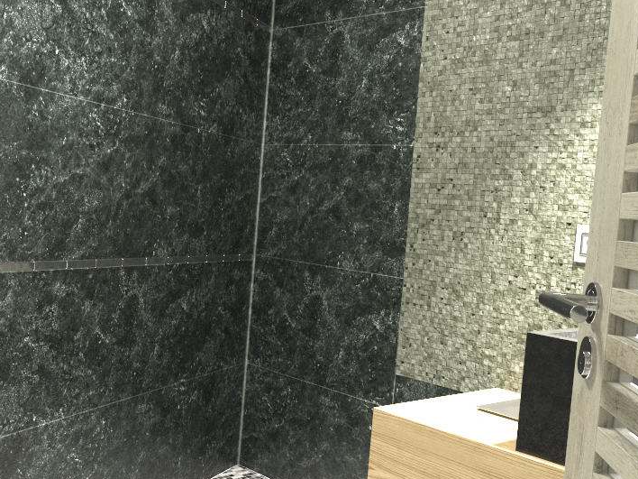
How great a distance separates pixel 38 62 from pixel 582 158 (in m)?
1.79

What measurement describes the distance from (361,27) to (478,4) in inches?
25.8

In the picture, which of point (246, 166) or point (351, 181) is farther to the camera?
point (246, 166)

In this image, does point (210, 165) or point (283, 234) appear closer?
point (210, 165)

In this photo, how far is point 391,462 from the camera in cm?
237

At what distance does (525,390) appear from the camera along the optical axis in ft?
6.67

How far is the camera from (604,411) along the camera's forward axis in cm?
106

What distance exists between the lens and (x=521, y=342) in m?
2.77

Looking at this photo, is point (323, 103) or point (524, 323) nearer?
point (524, 323)

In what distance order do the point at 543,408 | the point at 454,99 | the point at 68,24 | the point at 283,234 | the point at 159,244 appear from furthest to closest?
1. the point at 283,234
2. the point at 159,244
3. the point at 454,99
4. the point at 68,24
5. the point at 543,408

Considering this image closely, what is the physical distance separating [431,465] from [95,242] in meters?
1.45

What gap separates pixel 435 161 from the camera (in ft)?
10.3

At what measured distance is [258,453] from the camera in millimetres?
3951

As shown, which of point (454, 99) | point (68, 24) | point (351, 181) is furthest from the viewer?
point (351, 181)

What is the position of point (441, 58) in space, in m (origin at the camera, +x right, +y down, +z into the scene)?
(0.49, -0.72, 3.13)

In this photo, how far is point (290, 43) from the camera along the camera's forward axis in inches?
153

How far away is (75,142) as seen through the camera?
9.18 ft

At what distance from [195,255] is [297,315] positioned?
22.3 inches

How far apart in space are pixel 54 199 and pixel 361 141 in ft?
4.32

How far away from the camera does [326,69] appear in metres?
3.67

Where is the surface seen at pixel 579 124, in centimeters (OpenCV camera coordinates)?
(89, -40, 263)

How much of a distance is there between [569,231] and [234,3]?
1.90 meters

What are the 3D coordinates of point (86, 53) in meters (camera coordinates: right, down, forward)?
(-0.77, -0.63, 2.81)
